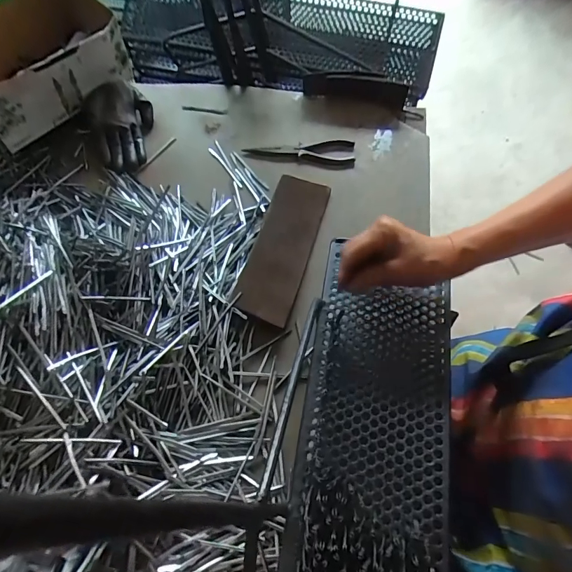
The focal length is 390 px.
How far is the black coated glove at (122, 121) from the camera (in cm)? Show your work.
Endpoints: (118, 80), (118, 173)
Actual size: about 16.4 cm
Size in pixels = 173 - 80 = 93 px
Depth = focal length * actual size / size in pixels = 390 * 16.4 / 93 = 68.8 cm
